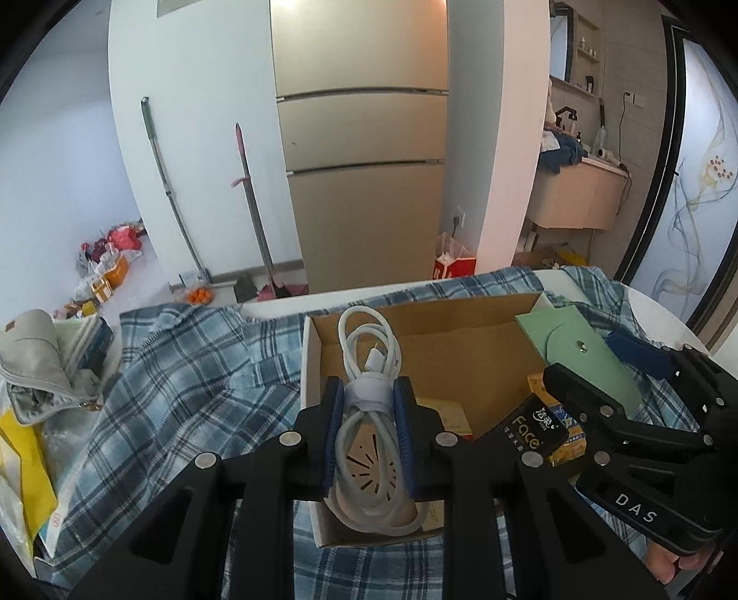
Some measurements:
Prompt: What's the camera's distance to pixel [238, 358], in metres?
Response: Approximately 0.264 m

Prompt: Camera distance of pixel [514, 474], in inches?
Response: Approximately 2.4 in

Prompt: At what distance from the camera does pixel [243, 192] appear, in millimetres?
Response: Approximately 1228 mm

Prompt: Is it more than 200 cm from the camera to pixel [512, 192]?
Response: Nope

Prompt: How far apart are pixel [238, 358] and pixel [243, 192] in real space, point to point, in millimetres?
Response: Approximately 1259 mm

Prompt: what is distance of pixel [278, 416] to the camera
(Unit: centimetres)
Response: Approximately 21.3 cm

